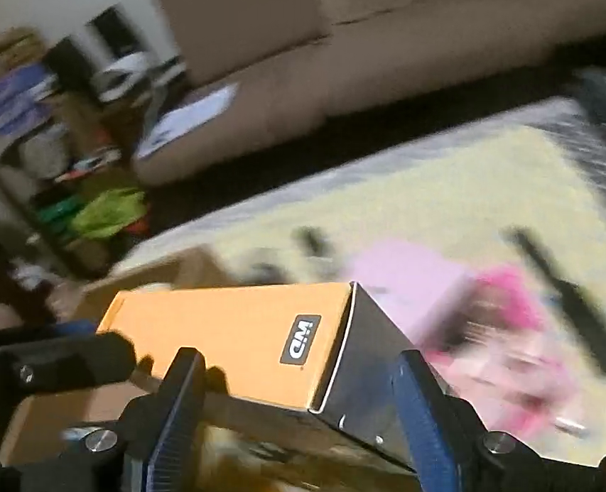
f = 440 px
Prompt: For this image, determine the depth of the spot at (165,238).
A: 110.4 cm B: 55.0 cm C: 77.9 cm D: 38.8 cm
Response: C

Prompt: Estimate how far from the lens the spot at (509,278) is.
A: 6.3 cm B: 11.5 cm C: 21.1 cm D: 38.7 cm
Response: D

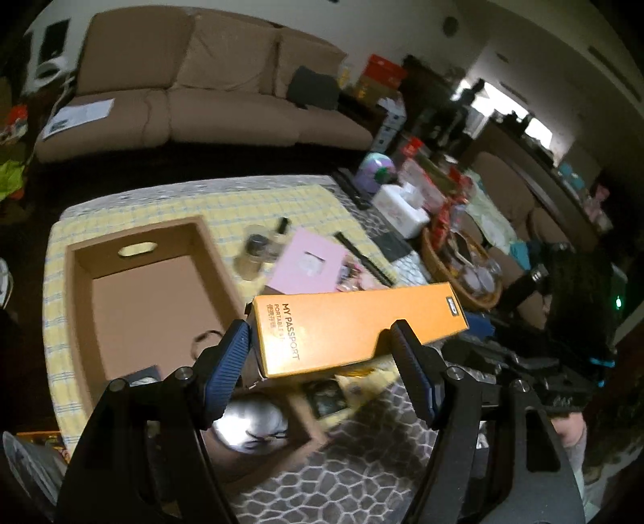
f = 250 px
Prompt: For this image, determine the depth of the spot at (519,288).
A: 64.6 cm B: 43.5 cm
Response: A

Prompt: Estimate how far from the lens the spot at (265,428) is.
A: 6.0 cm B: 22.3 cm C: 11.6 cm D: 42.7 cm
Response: B

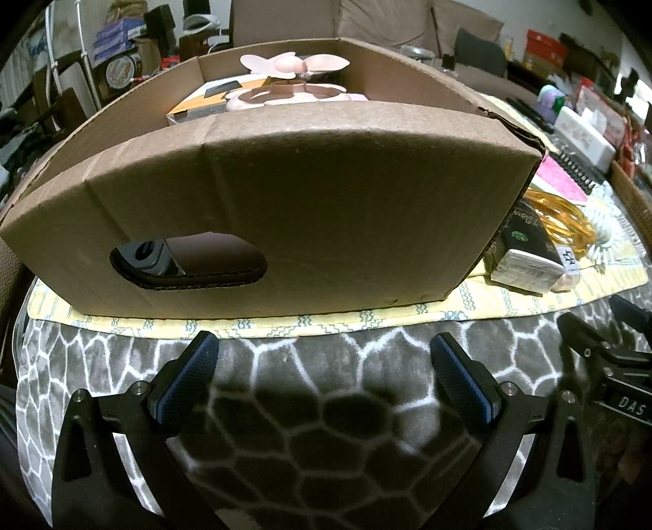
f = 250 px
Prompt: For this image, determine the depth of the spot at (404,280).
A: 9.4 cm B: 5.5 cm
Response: A

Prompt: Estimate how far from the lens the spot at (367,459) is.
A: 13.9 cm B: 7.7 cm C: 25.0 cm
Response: B

